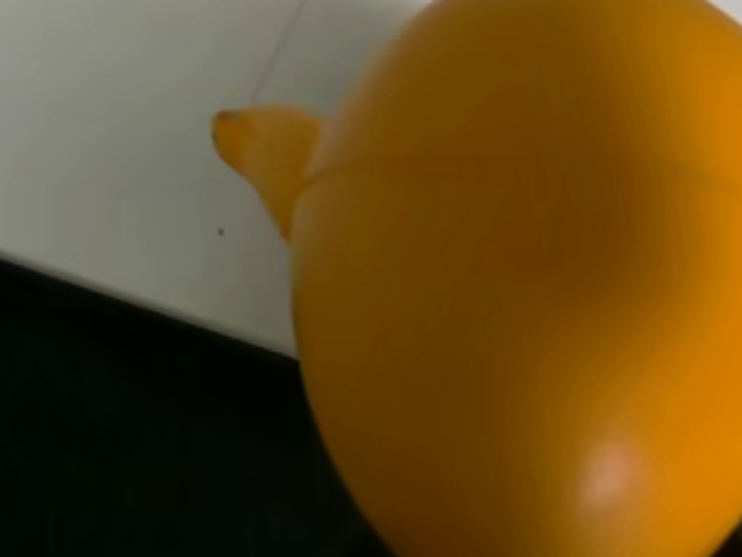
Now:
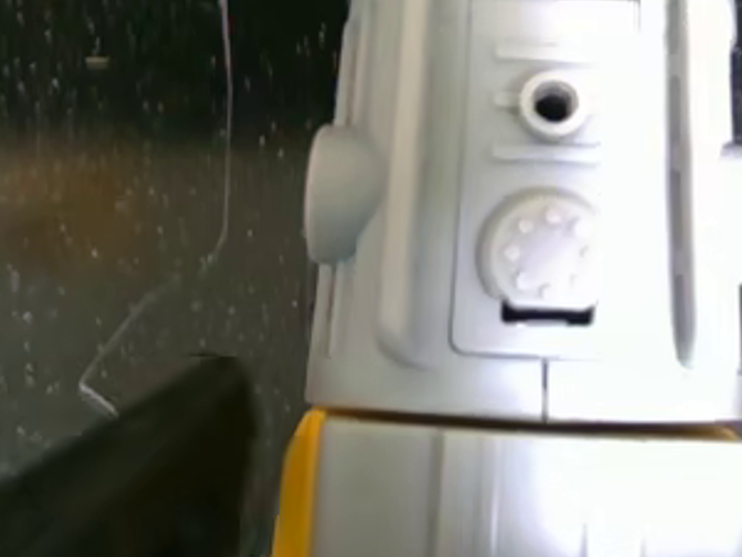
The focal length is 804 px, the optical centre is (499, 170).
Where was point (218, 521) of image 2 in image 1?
on the gripper
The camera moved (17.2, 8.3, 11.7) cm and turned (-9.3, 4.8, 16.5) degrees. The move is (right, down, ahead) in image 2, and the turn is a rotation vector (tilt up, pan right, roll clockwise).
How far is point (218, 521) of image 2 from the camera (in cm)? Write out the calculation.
Match in image 1: it moves with the camera, so can't triangulate
Depth ≈ 8.4 cm
